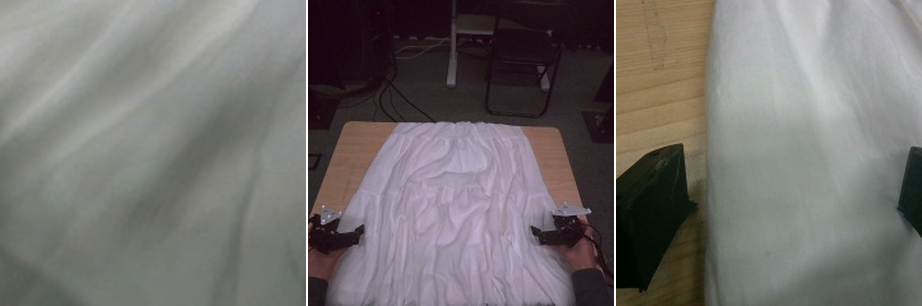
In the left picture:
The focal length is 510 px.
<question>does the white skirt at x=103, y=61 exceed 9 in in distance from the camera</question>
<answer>no</answer>
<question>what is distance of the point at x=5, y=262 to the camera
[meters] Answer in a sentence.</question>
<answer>The depth of the point at x=5, y=262 is 0.091 m.</answer>
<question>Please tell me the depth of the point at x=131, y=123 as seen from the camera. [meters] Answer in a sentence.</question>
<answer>Seen from the camera, the point at x=131, y=123 lies at a depth of 0.112 m.</answer>
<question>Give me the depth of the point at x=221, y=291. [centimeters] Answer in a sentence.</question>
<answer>Seen from the camera, the point at x=221, y=291 lies at a depth of 10.2 cm.</answer>
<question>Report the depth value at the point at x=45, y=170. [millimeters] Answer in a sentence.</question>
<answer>From the viewpoint of this photo, the point at x=45, y=170 is 109 mm away.</answer>
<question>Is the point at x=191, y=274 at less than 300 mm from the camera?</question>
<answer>yes</answer>
